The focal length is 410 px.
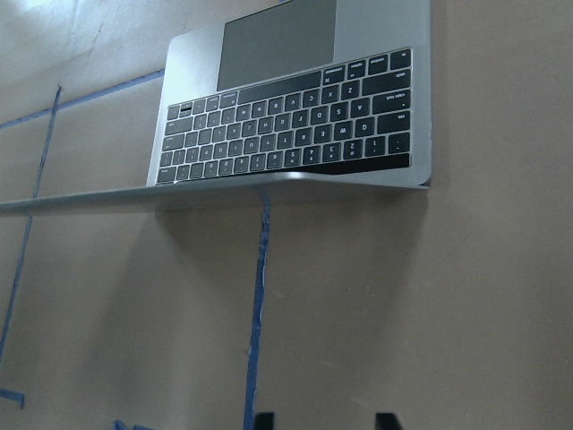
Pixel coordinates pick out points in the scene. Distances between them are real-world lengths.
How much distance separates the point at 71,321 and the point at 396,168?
16.09 inches

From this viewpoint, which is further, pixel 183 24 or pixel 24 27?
pixel 24 27

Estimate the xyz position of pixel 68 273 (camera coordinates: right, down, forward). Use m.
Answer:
(-0.270, 0.074, 0.510)

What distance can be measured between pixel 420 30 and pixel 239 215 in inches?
8.86

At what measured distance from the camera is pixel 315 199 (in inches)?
13.64

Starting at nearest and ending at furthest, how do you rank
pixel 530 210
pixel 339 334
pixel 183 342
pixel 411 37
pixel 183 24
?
pixel 530 210 → pixel 339 334 → pixel 411 37 → pixel 183 342 → pixel 183 24

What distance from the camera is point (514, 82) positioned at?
0.984 ft

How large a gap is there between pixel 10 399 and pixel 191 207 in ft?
1.161

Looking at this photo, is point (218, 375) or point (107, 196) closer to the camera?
point (107, 196)

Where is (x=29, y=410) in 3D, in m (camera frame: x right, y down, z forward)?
(-0.303, 0.231, 0.483)

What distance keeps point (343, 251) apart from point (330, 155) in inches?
3.24

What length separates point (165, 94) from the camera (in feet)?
1.598

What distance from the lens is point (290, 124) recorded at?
1.256 feet

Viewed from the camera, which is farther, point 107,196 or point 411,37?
point 411,37

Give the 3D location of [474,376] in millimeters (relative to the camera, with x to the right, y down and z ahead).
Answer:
(121, 106, 268)

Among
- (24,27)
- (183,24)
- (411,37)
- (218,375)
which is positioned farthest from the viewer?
(24,27)

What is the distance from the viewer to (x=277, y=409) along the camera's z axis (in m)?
0.330

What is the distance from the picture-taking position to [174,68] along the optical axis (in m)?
0.491

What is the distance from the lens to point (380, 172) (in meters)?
0.326

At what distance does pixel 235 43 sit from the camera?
449 millimetres

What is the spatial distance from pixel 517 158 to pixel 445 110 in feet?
0.213

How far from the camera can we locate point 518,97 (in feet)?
0.970

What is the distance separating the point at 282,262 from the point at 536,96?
23.0cm
